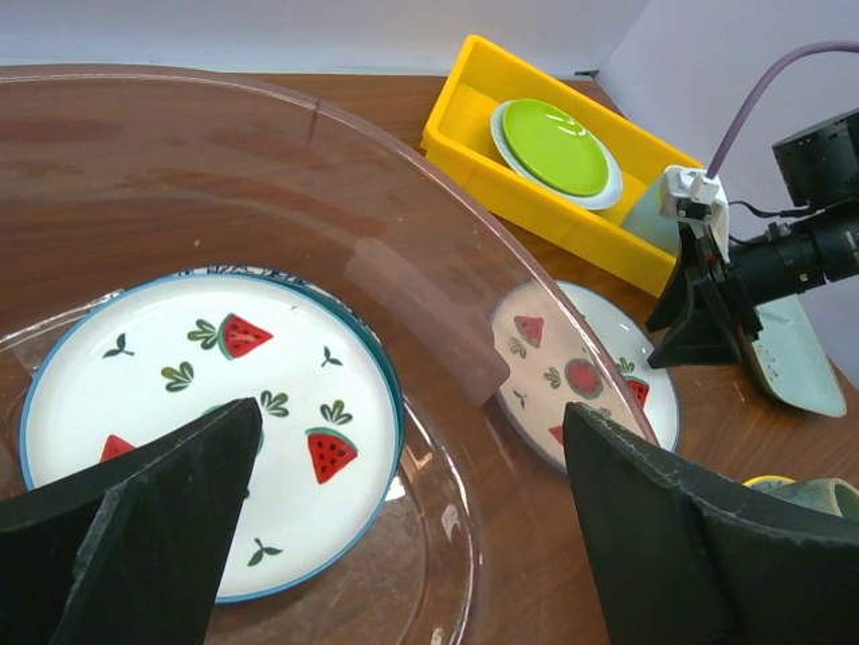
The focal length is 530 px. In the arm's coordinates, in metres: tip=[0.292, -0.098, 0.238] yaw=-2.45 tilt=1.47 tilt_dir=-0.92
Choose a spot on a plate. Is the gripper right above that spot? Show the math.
Plate: pixel (183, 346)
Going straight down, the gripper lands at: (303, 551)
Offset right in the image ≈ -0.092 m
Offset up in the image ≈ 0.116 m
Image right, in the arm's axes = (cos(yaw), sin(yaw)) = (cos(-2.45), sin(-2.45)) = (-0.770, -0.638)
Image up, in the arm's axes = (-sin(yaw), cos(yaw)) = (0.638, -0.770)
Move = offset right × image right + offset up × image up = -0.092 × (-0.770, -0.638) + 0.116 × (0.638, -0.770) = (0.145, -0.031) m
Target = tip + move = (0.292, -0.098) + (0.145, -0.031) = (0.437, -0.129) m
Length of the move = √(0.145² + (-0.031)²) = 0.148 m
Lined up (within 0.02 m)? 0.148 ≥ 0.02, so no
